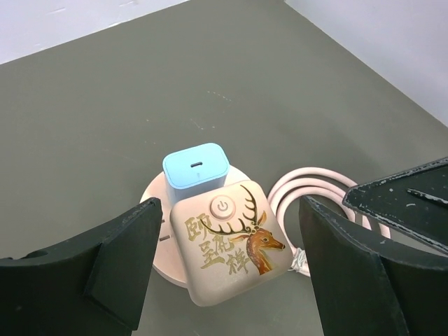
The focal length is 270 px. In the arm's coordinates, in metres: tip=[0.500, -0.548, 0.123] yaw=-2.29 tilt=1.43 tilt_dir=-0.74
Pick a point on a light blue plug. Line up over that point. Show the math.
Light blue plug: pixel (194, 171)
Going straight down, the gripper lands at: (228, 205)
Offset right in the picture ≈ -0.021 m
Offset up in the picture ≈ 0.028 m
Picture right, in the arm's axes = (cos(yaw), sin(yaw)) = (cos(-2.29), sin(-2.29)) = (-0.659, -0.752)
Picture up, in the arm's axes = (-sin(yaw), cos(yaw)) = (0.752, -0.659)
Move = offset right × picture right + offset up × picture up = -0.021 × (-0.659, -0.752) + 0.028 × (0.752, -0.659) = (0.035, -0.003) m
New position = tip + move = (0.500, -0.548) + (0.035, -0.003) = (0.535, -0.551) m
Length of the move = √(0.035² + (-0.003)²) = 0.035 m
Lined up before moving (within 0.02 m)? 0.035 ≥ 0.02, so no
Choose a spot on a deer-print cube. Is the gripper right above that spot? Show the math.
Deer-print cube: pixel (215, 220)
Going straight down, the gripper lands at: (228, 205)
Offset right in the picture ≈ -0.007 m
Offset up in the picture ≈ -0.009 m
Picture right, in the arm's axes = (cos(yaw), sin(yaw)) = (cos(-2.29), sin(-2.29)) = (-0.659, -0.752)
Picture up, in the arm's axes = (-sin(yaw), cos(yaw)) = (0.752, -0.659)
Move = offset right × picture right + offset up × picture up = -0.007 × (-0.659, -0.752) + (-0.009) × (0.752, -0.659) = (-0.002, 0.011) m
New position = tip + move = (0.500, -0.548) + (-0.002, 0.011) = (0.498, -0.537) m
Length of the move = √((-0.002)² + 0.011²) = 0.011 m
Lined up (within 0.02 m)? 0.011 < 0.02, so yes
